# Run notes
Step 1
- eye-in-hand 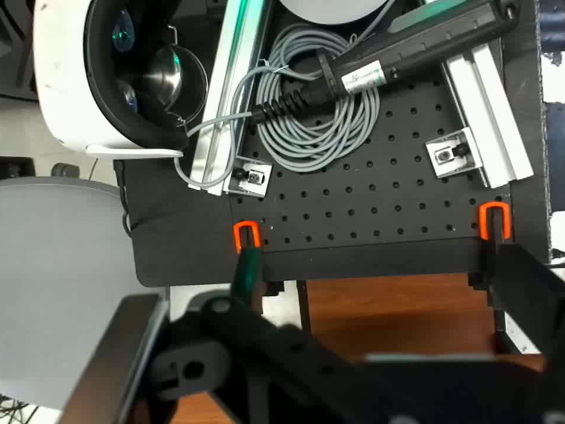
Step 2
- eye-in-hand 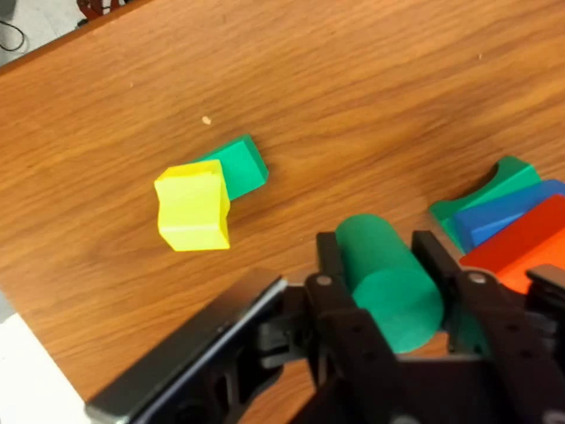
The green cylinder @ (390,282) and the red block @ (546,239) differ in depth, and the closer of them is the green cylinder.
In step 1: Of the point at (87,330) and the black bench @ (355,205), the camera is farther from the point at (87,330).
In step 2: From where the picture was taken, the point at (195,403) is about 9.2cm away.
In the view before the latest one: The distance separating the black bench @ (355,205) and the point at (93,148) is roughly 27.9cm.
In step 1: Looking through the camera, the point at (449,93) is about 45.3cm away.
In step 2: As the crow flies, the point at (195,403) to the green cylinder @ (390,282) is 6.8cm.
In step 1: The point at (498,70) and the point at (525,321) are 38.1cm apart.
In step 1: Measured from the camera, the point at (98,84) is 39.7cm away.
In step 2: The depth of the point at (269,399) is 33.1cm.
